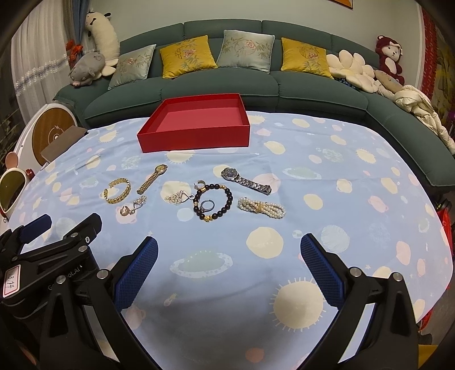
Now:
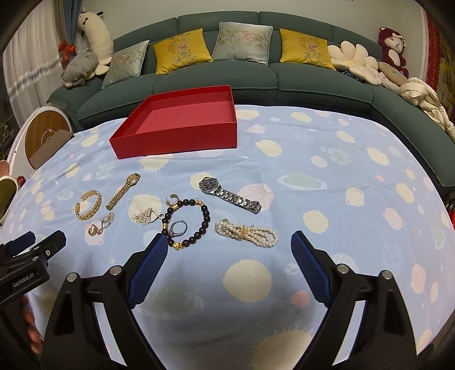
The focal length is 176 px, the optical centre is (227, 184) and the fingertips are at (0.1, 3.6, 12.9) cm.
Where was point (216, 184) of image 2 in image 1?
[235, 173]
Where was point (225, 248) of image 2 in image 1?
[246, 219]
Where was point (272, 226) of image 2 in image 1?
[280, 203]
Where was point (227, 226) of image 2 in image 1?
[248, 202]
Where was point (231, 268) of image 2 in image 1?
[252, 233]
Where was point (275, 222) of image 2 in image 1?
[283, 201]
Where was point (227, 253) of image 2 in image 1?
[247, 222]
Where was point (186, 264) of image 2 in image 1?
[215, 232]
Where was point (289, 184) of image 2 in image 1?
[292, 175]
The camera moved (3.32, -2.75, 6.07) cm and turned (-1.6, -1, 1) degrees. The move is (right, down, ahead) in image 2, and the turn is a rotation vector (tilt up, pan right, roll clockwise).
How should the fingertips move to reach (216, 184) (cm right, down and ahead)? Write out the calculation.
In image 1: (235, 173)
Lens distortion: small
Without the rotation = (235, 173) rotated by (1.6, 1, -1) degrees = (238, 168)
Parallax in x = 238 - 216 = 22 px
Pixels from centre = 238 - 227 = 11 px
Depth = (focal length * move right - pixels from centre * move ahead) / parallax = (176 * 3.32 - 11 * 6.07) / 22 = (584.32 - 66.77) / 22 = 517.55 / 22 = 23.5 cm
Right of the camera = (x - centre x) * depth / focal length = (216 - 227) * 23.5 / 176 = -1.5 cm
Down from the camera = (y - centre y) * depth / focal length = (184 - 184) * 23.5 / 176 = 0.0 cm
Offset = (right, down, depth) - fingertips = (-1.5, 0.0, 23.5) - (0.1, 3.6, 12.9) = (-1.6, -3.6, 10.6) cm
If I closed now, would that point be between the fingertips? no
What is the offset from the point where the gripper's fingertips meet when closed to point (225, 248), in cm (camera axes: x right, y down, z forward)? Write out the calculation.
In image 1: (246, 219)
Lens distortion: too large to triangulate
Depth by eye ~ 18.0 cm
Right of the camera ~ -0.3 cm
Down from the camera ~ 6.8 cm
Offset = (right, down, depth) - fingertips = (-0.3, 6.8, 18.0) - (0.1, 3.6, 12.9) = (-0.4, 3.2, 5.1) cm
If I closed now, would that point be between the fingertips? no
